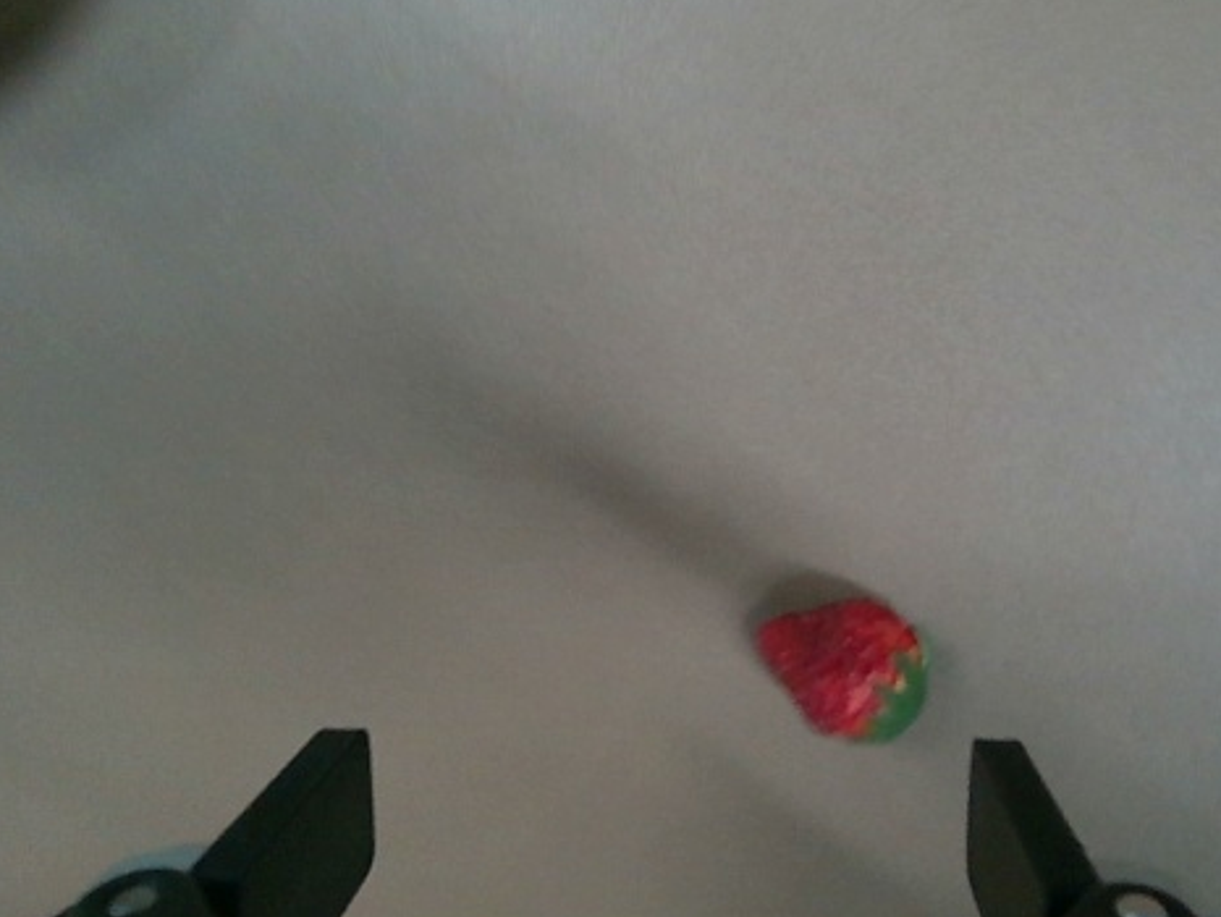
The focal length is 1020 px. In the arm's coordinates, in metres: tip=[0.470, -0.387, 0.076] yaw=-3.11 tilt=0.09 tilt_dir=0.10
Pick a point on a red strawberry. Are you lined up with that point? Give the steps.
Red strawberry: pixel (847, 661)
Spot straight below the gripper: (723, 642)
Offset right in the image ≈ 0.029 m
Offset up in the image ≈ 0.000 m
Image right, in the arm's axes = (cos(yaw), sin(yaw)) = (cos(-3.11), sin(-3.11)) = (-1.000, -0.032)
Image up, in the arm's axes = (-sin(yaw), cos(yaw)) = (0.032, -1.000)
Move = offset right × image right + offset up × image up = 0.029 × (-1.000, -0.032) + 0.000 × (0.032, -1.000) = (-0.029, -0.001) m
Target = tip + move = (0.470, -0.387) + (-0.029, -0.001) = (0.441, -0.388) m
Distance to move = √((-0.029)² + (-0.001)²) = 0.029 m
Lined up (within 0.02 m)? 0.029 ≥ 0.02, so no
